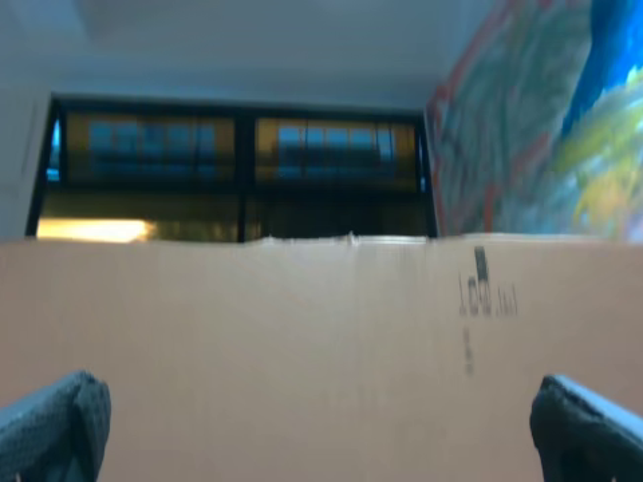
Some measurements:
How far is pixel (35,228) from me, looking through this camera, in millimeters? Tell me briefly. In this image, the depth of pixel (35,228) is roughly 2522 mm.
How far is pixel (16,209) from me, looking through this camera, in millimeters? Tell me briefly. In this image, the depth of pixel (16,209) is roughly 2470 mm.
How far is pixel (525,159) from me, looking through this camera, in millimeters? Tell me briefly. In this image, the depth of pixel (525,159) is roughly 1946 mm.
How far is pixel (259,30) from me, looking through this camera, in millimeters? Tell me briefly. In this image, the depth of pixel (259,30) is roughly 2530 mm.
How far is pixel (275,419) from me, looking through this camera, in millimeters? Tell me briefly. In this image, the depth of pixel (275,419) is roughly 701 mm.
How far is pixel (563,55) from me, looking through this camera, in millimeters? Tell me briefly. In this image, the depth of pixel (563,55) is roughly 1766 mm.
